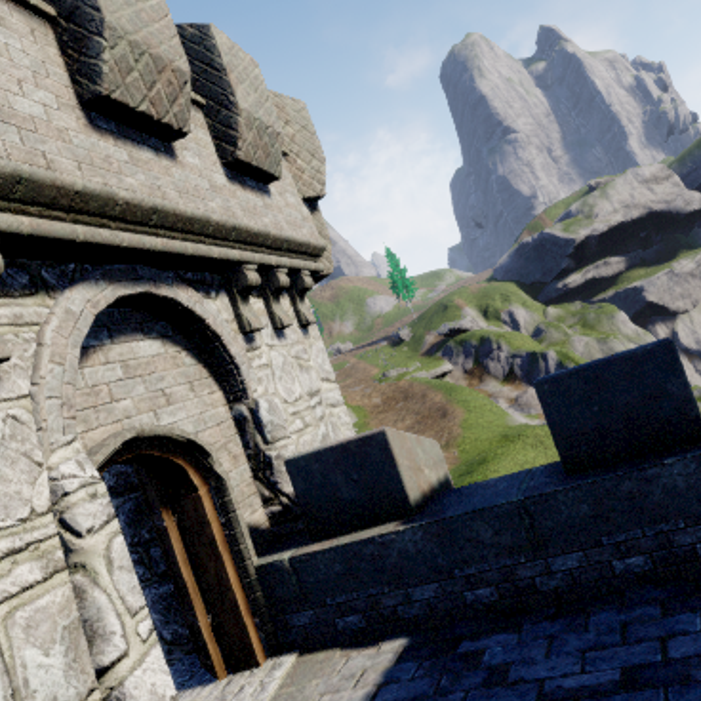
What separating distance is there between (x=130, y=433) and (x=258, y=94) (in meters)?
5.15

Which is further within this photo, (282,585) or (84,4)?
(282,585)

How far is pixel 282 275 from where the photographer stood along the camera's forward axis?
363 inches

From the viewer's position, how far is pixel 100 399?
6.16 metres

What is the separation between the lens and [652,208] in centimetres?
6917

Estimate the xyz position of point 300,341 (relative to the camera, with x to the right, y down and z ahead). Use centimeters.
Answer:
(-72, -17, 993)

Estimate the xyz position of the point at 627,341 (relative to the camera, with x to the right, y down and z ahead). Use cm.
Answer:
(2915, -91, 6012)

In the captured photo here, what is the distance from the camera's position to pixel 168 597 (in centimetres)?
835

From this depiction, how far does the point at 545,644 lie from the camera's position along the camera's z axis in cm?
514

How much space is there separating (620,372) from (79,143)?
518 cm

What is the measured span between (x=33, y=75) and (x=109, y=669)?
4559mm

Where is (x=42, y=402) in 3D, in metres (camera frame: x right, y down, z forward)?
(-2.19, 0.36, 4.93)

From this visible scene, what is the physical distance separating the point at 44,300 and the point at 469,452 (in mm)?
35413

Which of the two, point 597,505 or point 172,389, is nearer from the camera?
point 597,505

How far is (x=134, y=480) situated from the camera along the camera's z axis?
8353 millimetres

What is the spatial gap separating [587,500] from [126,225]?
4.94m

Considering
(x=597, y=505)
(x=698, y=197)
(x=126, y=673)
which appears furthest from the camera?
(x=698, y=197)

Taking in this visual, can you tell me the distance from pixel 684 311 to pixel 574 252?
15.1 m

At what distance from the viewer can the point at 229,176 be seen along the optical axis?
8249mm

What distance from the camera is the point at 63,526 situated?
4.76m

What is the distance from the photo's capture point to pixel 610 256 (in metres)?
72.4

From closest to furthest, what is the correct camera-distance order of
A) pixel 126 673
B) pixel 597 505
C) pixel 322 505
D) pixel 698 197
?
pixel 126 673 < pixel 597 505 < pixel 322 505 < pixel 698 197
